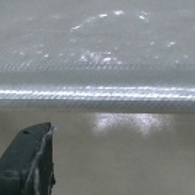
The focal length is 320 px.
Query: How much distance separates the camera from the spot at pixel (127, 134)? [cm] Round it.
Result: Depth: 33 cm.
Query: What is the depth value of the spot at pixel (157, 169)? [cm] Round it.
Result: About 29 cm from the camera.
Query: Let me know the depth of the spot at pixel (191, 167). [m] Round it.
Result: About 0.29 m.
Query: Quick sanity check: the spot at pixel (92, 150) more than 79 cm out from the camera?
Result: No
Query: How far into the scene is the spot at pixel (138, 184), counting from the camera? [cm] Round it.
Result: 29 cm or so.
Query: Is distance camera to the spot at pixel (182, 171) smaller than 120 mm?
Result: No
